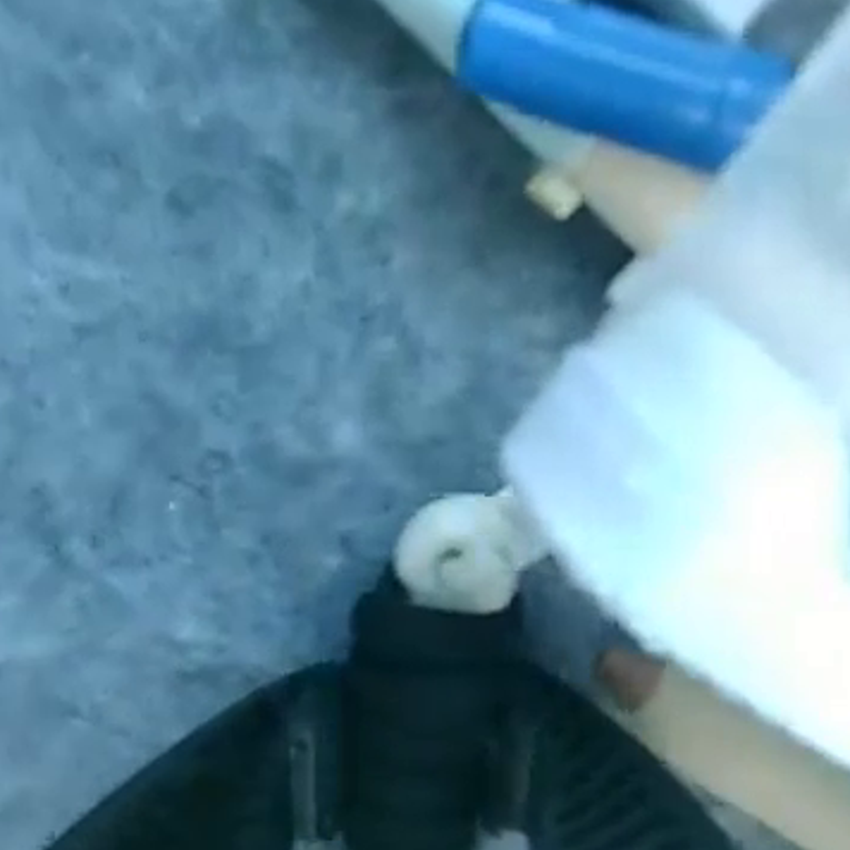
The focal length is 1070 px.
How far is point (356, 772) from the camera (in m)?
0.111
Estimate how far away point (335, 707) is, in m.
0.111
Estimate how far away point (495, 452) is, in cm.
11.0
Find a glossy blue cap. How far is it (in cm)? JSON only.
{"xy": [681, 96], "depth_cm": 8.3}
